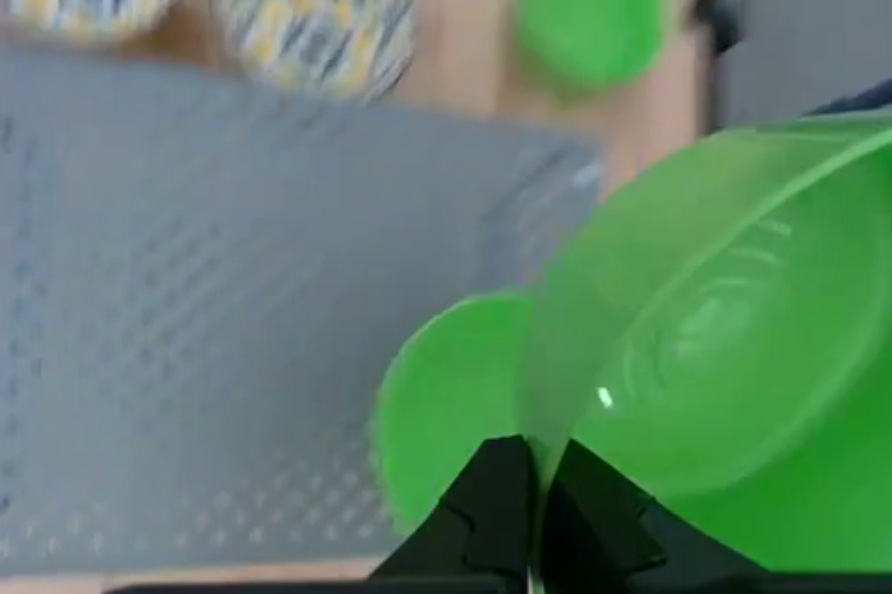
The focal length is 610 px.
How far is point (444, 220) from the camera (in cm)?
31.1
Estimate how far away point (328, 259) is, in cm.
29.1
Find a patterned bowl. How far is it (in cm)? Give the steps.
Pixel: (328, 47)
Edges: (229, 50), (412, 50)
Size in the image = 412 - 229 = 183 px
True size ≈ 11.7 cm
Depth = focal length × true size / size in the image = 610 × 11.7 / 183 = 39.0 cm
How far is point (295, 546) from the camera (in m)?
0.280
